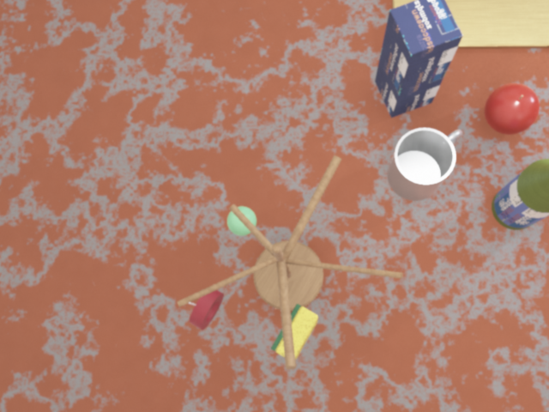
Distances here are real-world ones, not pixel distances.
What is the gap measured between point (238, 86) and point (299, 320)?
1.465 feet

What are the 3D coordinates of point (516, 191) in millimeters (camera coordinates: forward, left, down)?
(726, -323, -19)

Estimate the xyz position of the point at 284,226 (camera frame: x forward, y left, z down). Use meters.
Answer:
(0.851, -0.015, 0.032)

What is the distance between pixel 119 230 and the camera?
34.33 inches

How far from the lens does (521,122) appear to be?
802mm

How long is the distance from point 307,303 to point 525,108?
1.400 feet

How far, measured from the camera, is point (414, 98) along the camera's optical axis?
835mm

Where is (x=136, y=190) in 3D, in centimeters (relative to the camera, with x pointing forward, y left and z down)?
(88.6, 22.6, -2.4)

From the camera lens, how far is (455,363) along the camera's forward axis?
0.78 meters

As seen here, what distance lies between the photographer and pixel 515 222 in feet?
2.58

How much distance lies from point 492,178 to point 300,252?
0.32 m

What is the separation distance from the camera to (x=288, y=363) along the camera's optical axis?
58.2cm

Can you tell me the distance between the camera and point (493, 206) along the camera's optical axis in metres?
0.82

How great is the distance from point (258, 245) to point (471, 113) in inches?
15.71

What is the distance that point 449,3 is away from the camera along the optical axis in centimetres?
91.0

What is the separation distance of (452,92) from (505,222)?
229mm

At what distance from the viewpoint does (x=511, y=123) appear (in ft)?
2.64
